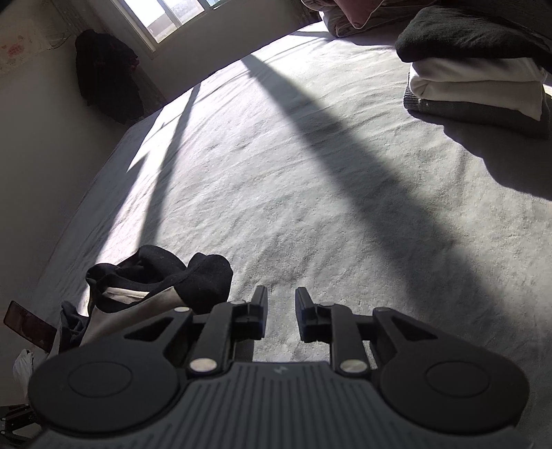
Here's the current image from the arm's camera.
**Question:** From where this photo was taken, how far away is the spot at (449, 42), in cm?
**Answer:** 16.1 centimetres

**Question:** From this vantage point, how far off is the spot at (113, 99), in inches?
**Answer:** 71.3 inches

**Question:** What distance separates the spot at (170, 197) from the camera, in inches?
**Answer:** 17.9 inches

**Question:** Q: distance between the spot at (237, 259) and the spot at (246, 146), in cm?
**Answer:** 23.9 centimetres

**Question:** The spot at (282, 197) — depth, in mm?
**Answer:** 295 millimetres

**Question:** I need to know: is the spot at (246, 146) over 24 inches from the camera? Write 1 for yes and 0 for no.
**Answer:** 0

